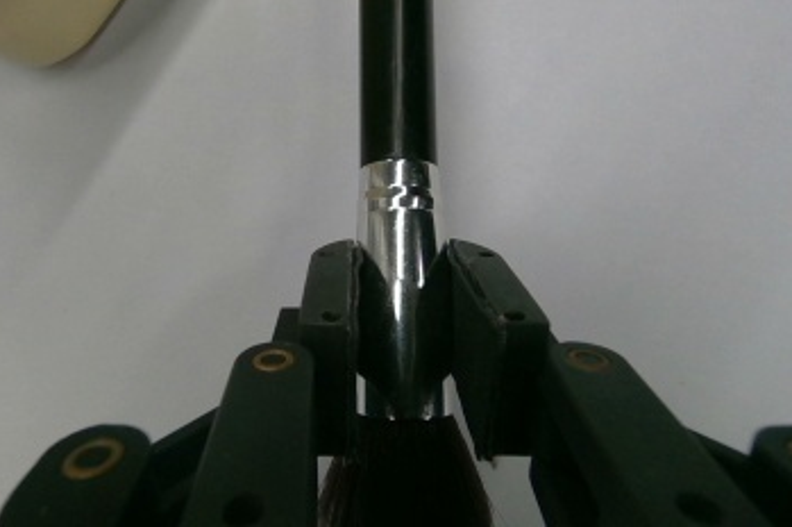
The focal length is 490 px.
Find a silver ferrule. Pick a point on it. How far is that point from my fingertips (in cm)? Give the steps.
Where the fingertips would meet: at (394, 286), depth ≈ 11.4 cm
Silver ferrule: at (400, 223), depth ≈ 8.6 cm
Forward = object depth − fingertip depth = 8.6 − 11.4 = -2.8 cm
Right of the fingertips ≈ -0.1 cm
Down from the fingertips ≈ -1.3 cm
Straight-line distance = √(forward² + right² + down²) = √((-2.8)² + (-0.1)² + (-1.3)²) = 3.1 cm
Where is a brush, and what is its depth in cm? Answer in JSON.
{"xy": [402, 480], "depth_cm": 7.8}
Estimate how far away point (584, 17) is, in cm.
14.0
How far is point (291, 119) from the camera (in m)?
0.146
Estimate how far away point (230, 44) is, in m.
0.151
